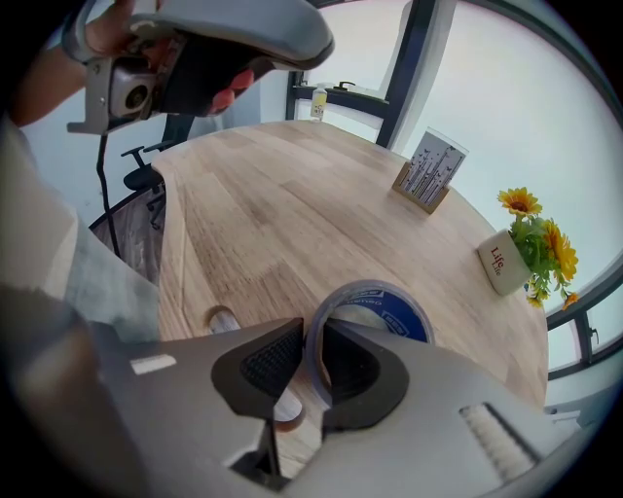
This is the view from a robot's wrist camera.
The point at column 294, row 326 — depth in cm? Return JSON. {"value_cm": 9.1}
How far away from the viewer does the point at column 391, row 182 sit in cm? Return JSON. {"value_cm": 29.8}
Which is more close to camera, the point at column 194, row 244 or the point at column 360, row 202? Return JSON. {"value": "point at column 194, row 244"}
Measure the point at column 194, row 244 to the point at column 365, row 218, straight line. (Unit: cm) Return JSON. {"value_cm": 23.1}
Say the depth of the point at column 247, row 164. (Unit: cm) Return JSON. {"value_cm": 26.3}
